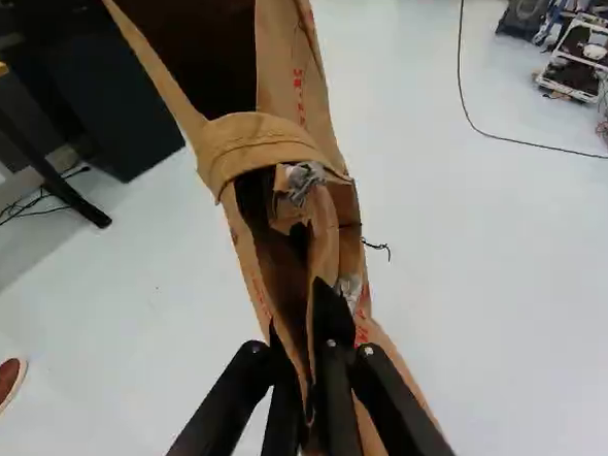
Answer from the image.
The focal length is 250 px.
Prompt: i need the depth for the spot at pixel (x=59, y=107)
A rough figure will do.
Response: Approx. 1.15 m.

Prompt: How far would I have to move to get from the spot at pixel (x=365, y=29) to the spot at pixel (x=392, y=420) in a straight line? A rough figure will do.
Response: Approx. 4.42 m.

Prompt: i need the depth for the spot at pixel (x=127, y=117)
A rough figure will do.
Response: Approx. 1.29 m.

